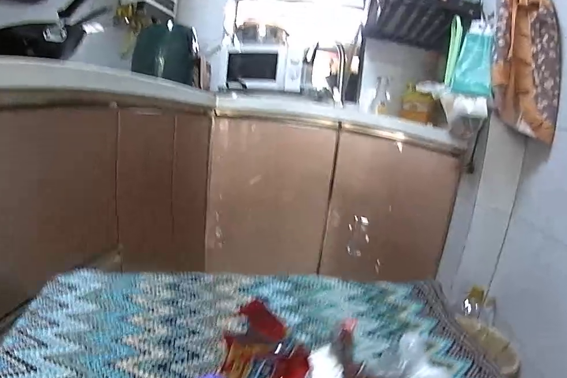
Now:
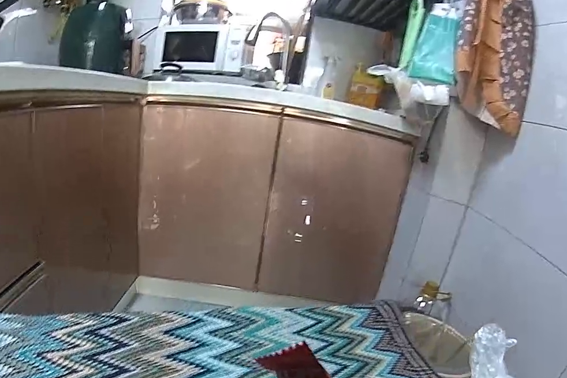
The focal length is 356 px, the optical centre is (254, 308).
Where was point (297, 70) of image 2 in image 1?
[353, 90]
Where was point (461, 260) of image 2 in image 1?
[506, 266]
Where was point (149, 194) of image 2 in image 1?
[216, 200]
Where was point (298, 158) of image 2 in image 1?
[356, 172]
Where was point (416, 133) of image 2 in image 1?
[462, 145]
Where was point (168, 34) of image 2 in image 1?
[231, 55]
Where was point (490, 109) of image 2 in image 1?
[526, 120]
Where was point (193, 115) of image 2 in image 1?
[257, 128]
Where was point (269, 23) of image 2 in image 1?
[325, 45]
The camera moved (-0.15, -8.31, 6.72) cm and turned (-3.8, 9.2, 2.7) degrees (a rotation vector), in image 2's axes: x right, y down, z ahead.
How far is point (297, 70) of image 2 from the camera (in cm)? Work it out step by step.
Same point in image 1: (353, 90)
Lens distortion: too large to triangulate
Depth by eye ≈ 135.3 cm
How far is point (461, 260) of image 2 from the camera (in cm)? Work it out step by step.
Same point in image 1: (506, 266)
Lens distortion: too large to triangulate
Depth by eye ≈ 93.7 cm
